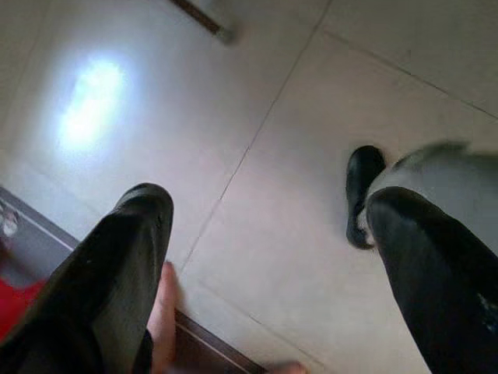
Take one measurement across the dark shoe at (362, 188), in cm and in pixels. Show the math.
Physical size ≈ 19.1 cm
Edges: (352, 244), (370, 145)
Apparent size = √((370 − 352)² + (244 − 145)²) = 101 px
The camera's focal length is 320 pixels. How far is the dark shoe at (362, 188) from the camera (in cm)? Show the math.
Depth = focal length × physical size / apparent size = 320 × 19.1 / 101 = 60.5 cm
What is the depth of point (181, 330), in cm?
71.7
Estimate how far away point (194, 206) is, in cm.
68.9
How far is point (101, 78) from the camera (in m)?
0.703
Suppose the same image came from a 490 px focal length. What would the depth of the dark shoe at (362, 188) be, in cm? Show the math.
Depth = focal length × physical size / apparent size = 490 × 19.1 / 101 = 92.7 cm
